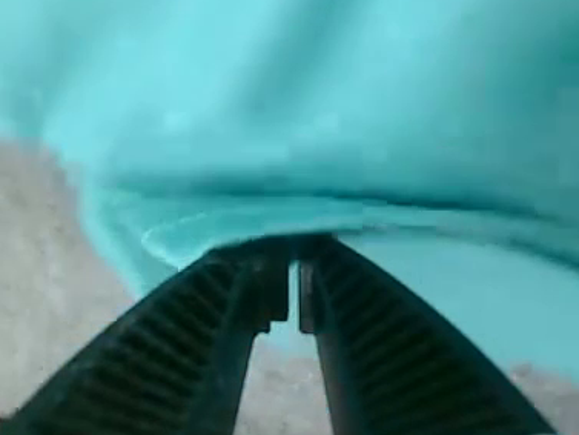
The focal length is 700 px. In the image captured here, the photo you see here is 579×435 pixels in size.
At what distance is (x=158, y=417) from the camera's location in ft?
0.293

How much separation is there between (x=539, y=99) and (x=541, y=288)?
5.0cm

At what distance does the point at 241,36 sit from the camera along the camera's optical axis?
11.9 centimetres

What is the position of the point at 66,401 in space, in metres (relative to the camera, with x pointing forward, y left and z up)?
(0.091, 0.027, -0.023)

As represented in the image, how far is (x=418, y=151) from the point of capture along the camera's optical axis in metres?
0.130

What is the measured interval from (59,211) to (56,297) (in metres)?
0.042

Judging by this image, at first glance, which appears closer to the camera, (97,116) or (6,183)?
(97,116)

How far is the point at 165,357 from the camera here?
0.098 metres

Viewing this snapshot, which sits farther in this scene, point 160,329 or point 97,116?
point 97,116

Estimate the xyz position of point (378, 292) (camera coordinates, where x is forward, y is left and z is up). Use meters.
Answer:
(0.111, -0.014, -0.012)

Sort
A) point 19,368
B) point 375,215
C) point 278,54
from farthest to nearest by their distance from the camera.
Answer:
point 19,368 → point 375,215 → point 278,54

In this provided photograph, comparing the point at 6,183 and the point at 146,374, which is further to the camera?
the point at 6,183

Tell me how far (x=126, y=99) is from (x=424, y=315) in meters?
0.072

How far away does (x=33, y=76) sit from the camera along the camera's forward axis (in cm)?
14.0

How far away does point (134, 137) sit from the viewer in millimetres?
143

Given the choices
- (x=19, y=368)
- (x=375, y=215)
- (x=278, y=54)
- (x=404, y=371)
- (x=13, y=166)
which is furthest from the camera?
(x=19, y=368)

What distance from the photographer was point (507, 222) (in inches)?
5.44

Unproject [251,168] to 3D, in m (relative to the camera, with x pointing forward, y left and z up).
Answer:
(0.141, 0.008, 0.010)

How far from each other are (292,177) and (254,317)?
1.29 inches

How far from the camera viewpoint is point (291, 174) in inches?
5.51

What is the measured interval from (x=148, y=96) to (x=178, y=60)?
1.2 centimetres

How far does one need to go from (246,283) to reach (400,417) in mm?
37

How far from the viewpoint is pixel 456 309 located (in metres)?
0.161
